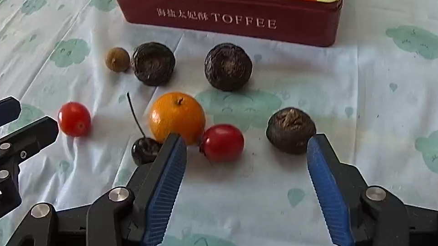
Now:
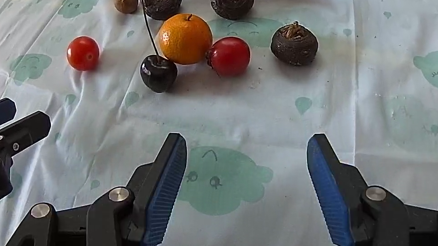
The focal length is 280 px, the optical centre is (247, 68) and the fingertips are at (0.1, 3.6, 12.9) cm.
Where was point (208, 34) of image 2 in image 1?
[200, 119]
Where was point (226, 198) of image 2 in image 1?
out of view
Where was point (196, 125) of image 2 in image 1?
[187, 211]
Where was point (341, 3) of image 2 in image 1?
[345, 73]
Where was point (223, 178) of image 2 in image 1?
out of view
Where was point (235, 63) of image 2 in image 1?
[228, 151]
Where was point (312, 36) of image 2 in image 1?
[311, 124]
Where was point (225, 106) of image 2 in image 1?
[217, 195]
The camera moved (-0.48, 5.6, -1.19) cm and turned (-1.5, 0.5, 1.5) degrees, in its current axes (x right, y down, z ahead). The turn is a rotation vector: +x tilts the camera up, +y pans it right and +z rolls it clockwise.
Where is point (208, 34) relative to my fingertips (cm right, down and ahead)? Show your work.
Match in image 1: (200, 119)
Lens distortion: small
Corrected for the turn = (200, 119) rotated by (1.5, -0.5, -1.5) degrees = (199, 113)
Shift in y = 113 - 34 = 79 px
Pixels from centre = 113 - 68 = 45 px
Depth = (focal length · move down - pixels from centre · move ahead) / shift = (280 · 5.6 - 45 · (-1.19)) / 79 = (1568 - (-53.55)) / 79 = 1621.55 / 79 = 20.5 cm
Right of the camera = (x - centre x) · depth / focal length = (208 - 247) · 20.5 / 280 = -2.9 cm
Down from the camera = (y - centre y) · depth / focal length = (34 - 68) · 20.5 / 280 = -2.5 cm
Offset = (right, down, depth) - fingertips = (-2.9, -2.5, 20.5) - (0.1, 3.6, 12.9) = (-3.0, -6.1, 7.6) cm
Would the fingertips close on that exact spot? no
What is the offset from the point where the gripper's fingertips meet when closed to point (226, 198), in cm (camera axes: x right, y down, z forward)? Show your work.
Match in image 1: out of view, so can't triangulate
Estimated depth ≈ 15.3 cm
Right of the camera ≈ -1.2 cm
Down from the camera ≈ 7.7 cm
Offset = (right, down, depth) - fingertips = (-1.2, 7.7, 15.3) - (0.1, 3.6, 12.9) = (-1.3, 4.1, 2.4) cm
Would the fingertips close on that exact spot? no
